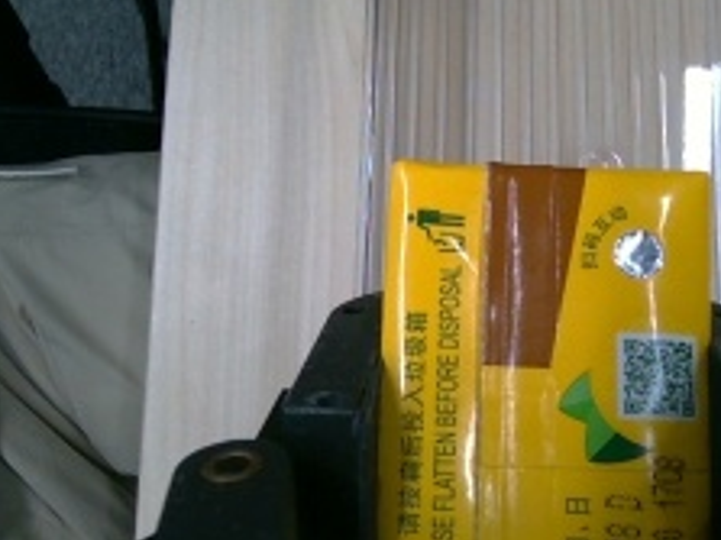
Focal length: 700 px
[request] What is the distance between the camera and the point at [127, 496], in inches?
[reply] About 13.7 inches
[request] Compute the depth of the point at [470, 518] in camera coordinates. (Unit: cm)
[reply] About 6.7 centimeters
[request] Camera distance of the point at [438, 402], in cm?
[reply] About 6.9 centimeters
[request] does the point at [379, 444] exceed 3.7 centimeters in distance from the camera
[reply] Yes
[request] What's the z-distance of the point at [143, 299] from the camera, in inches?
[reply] About 13.1 inches
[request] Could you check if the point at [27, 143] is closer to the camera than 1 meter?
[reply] Yes
